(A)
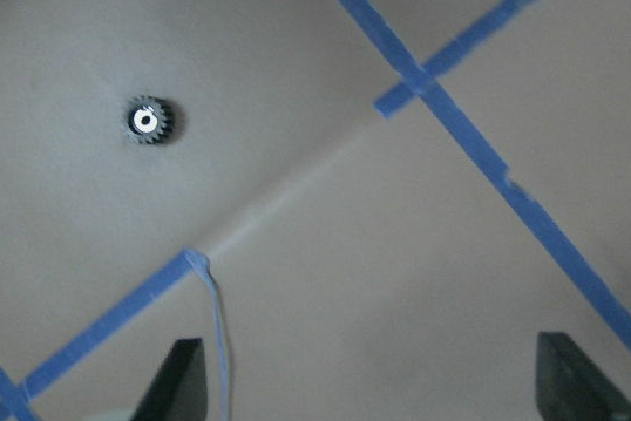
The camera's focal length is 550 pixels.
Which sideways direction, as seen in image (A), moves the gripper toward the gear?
left
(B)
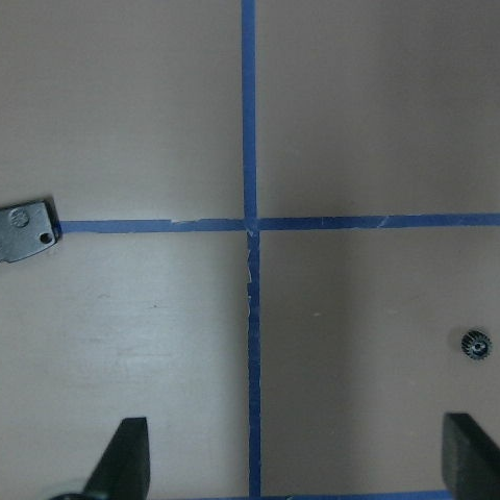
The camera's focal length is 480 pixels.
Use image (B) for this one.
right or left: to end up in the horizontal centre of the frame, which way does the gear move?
left
